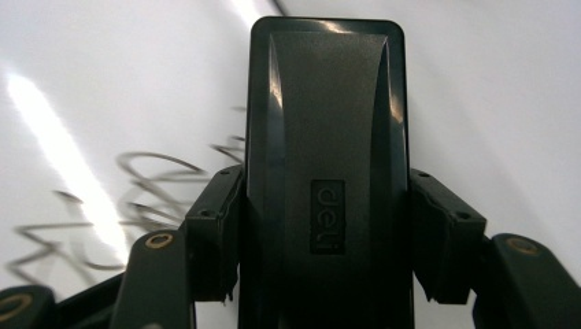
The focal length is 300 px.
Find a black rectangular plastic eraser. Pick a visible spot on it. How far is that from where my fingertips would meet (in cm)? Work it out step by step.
Where the fingertips would meet: at (313, 181), depth ~ 11.2 cm
Black rectangular plastic eraser: at (325, 267), depth ~ 7.3 cm
Ahead = object depth - fingertip depth = 7.3 - 11.2 = -3.9 cm
Right of the fingertips ~ 0.0 cm
Down from the fingertips ~ 1.9 cm
Total distance = sqrt(ahead**2 + right**2 + down**2) = sqrt((-3.9)**2 + 0.0**2 + 1.9**2) = 4.3 cm
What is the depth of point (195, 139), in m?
0.113
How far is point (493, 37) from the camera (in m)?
0.144
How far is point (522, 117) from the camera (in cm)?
14.0
